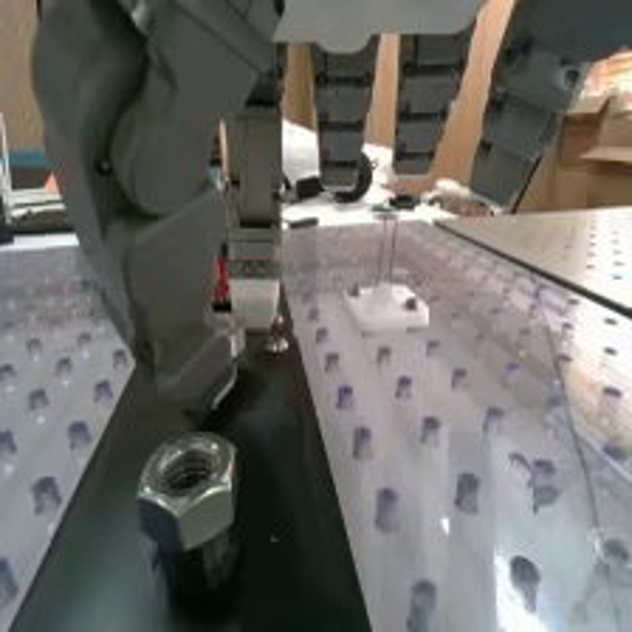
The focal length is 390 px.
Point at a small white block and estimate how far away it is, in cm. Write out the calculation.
Pixel: (385, 308)
Endpoints: (348, 307), (427, 307)
Span in pixels = 427 - 348 = 79 px
Physical span ~ 4.1 cm
Distance = focal length * physical span / span in pixels = 390 * 4.1 / 79 = 20.2 cm
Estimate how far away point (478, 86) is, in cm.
258.7
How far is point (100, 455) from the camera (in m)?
0.11
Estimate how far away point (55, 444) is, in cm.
13.1
